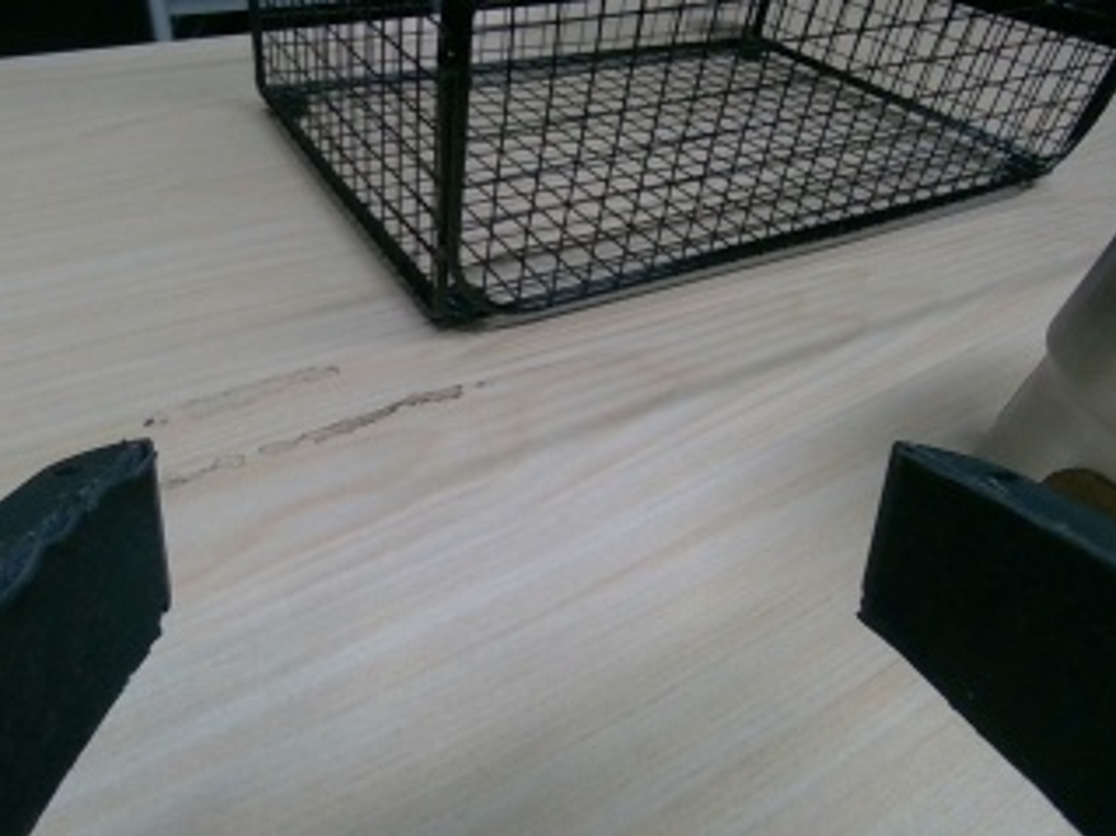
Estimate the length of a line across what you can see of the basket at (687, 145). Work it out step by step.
Physical size ≈ 34.0 cm
Edge pixels: (313, 162), (1058, 162)
Size in the image = 1058 - 313 = 745 px
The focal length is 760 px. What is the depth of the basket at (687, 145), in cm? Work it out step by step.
Depth = focal length · physical size / size in the image = 760 · 34.0 / 745 = 34.7 cm
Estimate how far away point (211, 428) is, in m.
0.206
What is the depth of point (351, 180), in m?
0.314
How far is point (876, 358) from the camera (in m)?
0.249
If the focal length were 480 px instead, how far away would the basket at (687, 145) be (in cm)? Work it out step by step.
Depth = focal length · physical size / size in the image = 480 · 34.0 / 745 = 21.9 cm
